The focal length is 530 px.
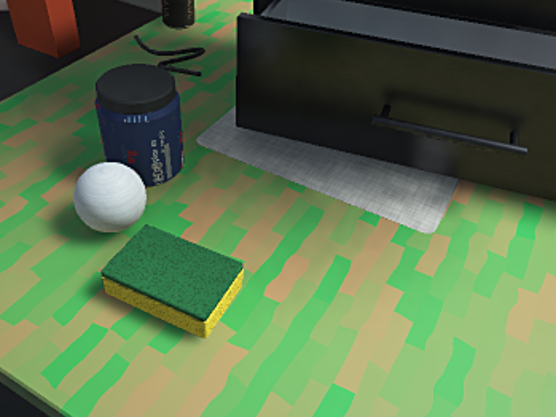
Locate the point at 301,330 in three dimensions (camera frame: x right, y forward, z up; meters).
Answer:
(0.019, 0.442, -0.101)

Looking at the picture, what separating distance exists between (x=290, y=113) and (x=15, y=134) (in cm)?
32.6

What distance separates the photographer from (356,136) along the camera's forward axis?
0.60 m

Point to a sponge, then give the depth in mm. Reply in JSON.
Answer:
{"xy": [174, 279], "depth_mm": 434}

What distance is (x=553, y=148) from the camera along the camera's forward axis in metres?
0.54

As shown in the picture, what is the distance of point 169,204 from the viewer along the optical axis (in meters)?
0.54

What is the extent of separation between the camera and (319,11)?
0.68m

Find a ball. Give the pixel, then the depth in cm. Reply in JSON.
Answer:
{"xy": [109, 198], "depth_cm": 46.5}

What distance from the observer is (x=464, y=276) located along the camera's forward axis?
1.638 ft

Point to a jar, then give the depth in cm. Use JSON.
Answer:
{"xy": [140, 121], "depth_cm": 50.0}

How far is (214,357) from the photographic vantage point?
41.7cm

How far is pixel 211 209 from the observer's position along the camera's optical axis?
54.3cm

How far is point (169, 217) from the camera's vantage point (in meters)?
0.53

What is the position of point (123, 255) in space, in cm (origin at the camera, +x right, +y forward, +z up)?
(-13.3, 44.9, -4.0)
